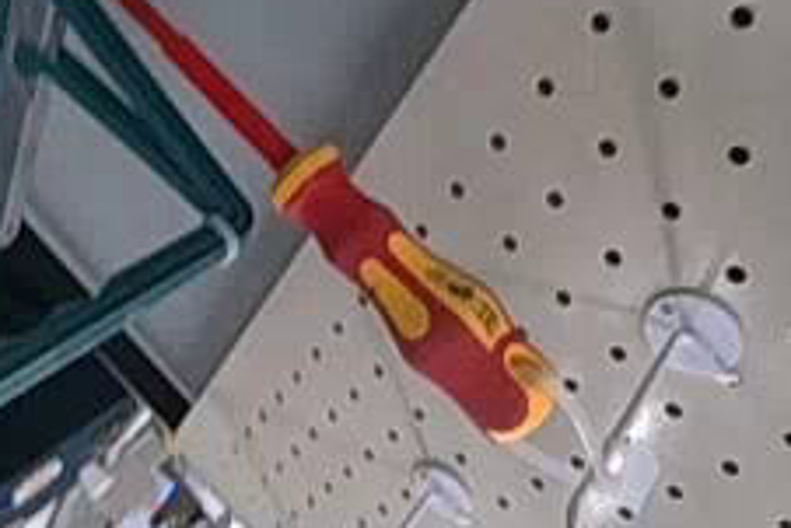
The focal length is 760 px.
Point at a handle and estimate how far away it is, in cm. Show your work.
Pixel: (456, 337)
Endpoints: (288, 166), (543, 420)
Size in pixels = √((543 − 288)² + (420 − 166)²) = 360 px
Actual size ≈ 9.8 cm
Distance from the camera = focal length × actual size ÷ size in pixels = 760 × 9.8 ÷ 360 = 20.7 cm
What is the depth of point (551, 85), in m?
0.254
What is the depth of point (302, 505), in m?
0.483
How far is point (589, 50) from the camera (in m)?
0.237
